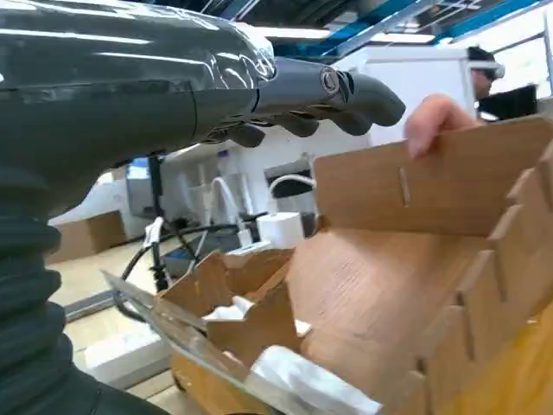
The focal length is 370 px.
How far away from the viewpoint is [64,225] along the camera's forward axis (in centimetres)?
122.4

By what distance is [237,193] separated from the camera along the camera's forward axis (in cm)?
110.4

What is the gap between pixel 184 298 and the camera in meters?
0.255

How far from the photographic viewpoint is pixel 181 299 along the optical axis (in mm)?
254

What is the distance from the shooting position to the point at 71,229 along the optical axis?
122.3 centimetres

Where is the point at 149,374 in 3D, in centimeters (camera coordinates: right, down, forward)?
(-10.0, 13.4, 30.5)

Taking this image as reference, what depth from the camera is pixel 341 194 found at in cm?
28.9

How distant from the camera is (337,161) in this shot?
281 mm

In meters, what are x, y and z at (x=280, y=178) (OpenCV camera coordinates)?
(0.009, -0.052, 0.671)

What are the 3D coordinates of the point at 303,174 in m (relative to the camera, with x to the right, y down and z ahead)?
(0.051, -0.060, 0.673)

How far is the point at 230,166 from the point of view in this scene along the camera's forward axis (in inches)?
43.09

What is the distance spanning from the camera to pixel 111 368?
11.48 inches
